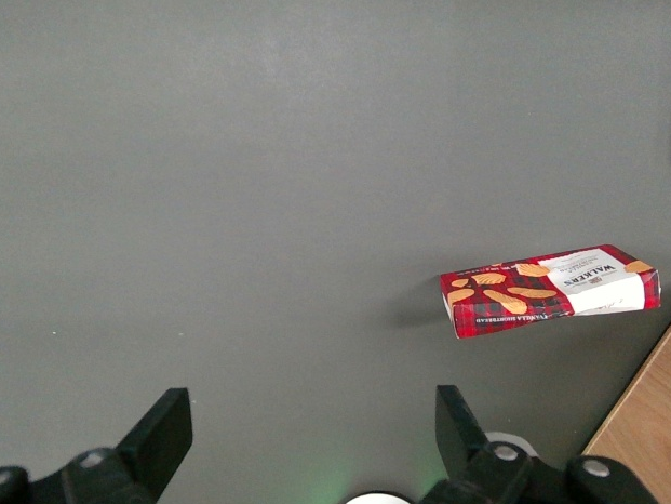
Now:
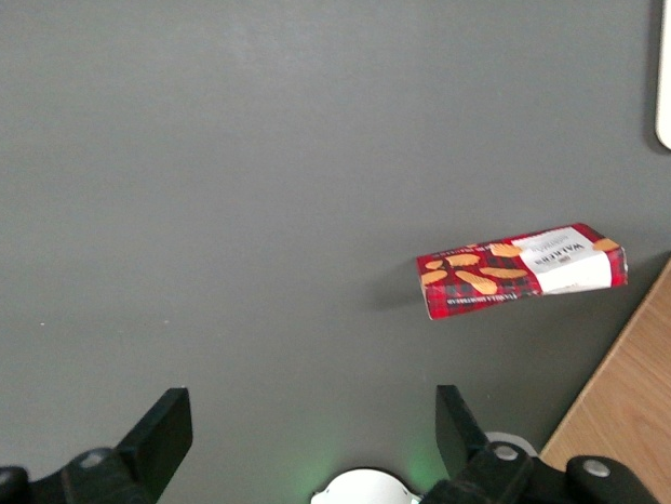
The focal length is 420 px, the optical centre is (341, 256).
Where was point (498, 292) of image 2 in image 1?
[528, 312]
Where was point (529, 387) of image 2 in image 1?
[552, 412]
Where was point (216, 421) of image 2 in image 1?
[226, 438]
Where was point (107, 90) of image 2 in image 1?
[135, 99]
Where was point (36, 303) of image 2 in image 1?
[48, 311]
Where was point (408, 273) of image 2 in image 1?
[432, 290]
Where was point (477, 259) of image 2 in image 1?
[503, 278]
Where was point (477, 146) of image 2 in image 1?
[504, 165]
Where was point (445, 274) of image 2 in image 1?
[473, 292]
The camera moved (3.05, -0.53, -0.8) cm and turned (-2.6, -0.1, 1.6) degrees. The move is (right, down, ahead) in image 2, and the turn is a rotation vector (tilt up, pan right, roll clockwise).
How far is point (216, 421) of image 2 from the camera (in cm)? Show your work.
Same point in image 1: (226, 438)
Lens distortion: small
Without the rotation = (226, 438) rotated by (2.6, 0.1, -1.6) degrees = (234, 419)
Disparity in x = 234 − 216 = 18 px
Pixels from centre = 234 − 341 = -107 px
Depth = (focal length × move right − pixels from centre × move ahead) / disparity = (420 × 3.05 − (-107) × (-0.8)) / 18 = (1281 − 85.6) / 18 = 1195.4 / 18 = 66.4 cm
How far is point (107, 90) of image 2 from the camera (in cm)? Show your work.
Same point in image 1: (135, 99)
Lens distortion: small
Without the rotation = (135, 99) rotated by (2.6, 0.1, -1.6) degrees = (128, 83)
Disparity in x = 128 − 107 = 21 px
Pixels from centre = 128 − 341 = -213 px
Depth = (focal length × move right − pixels from centre × move ahead) / disparity = (420 × 3.05 − (-213) × (-0.8)) / 21 = (1281 − 170.4) / 21 = 1110.6 / 21 = 52.9 cm
